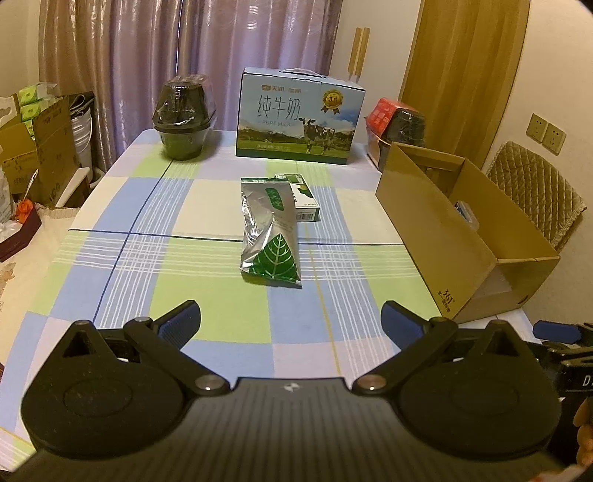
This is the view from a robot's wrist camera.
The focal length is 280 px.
Scanning the photo from its left edge to its right, does the centre come after or before the black container near [186, 108]? after
Is a rightward sweep from the image centre the one that risks meeting the black container near [186, 108]? no
